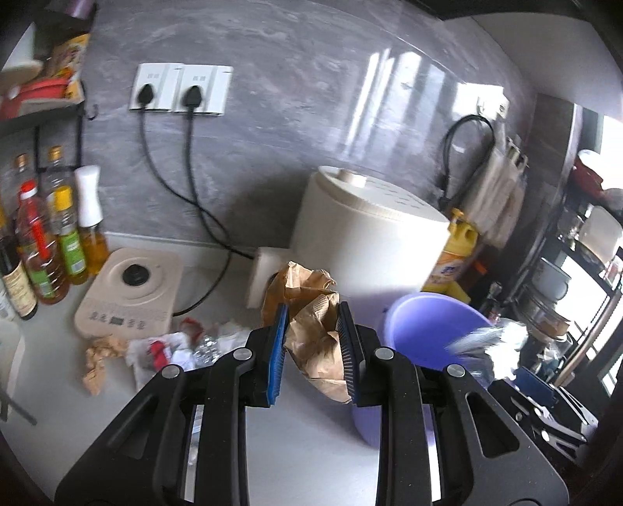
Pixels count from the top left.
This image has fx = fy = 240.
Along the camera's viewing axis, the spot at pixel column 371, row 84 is 357 millimeters out.
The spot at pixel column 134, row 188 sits 350 millimeters from the camera.
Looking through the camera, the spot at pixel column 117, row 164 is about 315 millimeters away.
